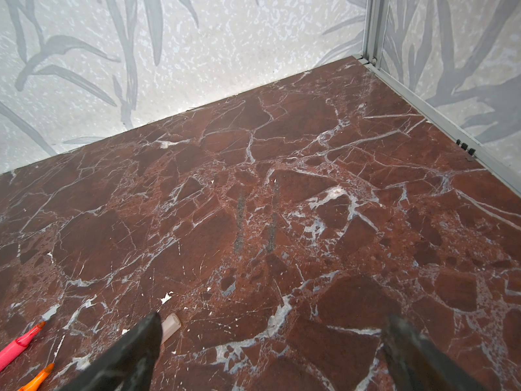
Determine the lateral and vertical displacement of the end effector required to align it with the orange pen seen at [37, 378] in the gripper's own frame. Answer in centimetres.

Move the gripper 23.2 cm to the left and 16.5 cm down.

Depth to the orange pen seen at [37, 378], please. Answer in centimetres.

Maybe 22.1 cm.

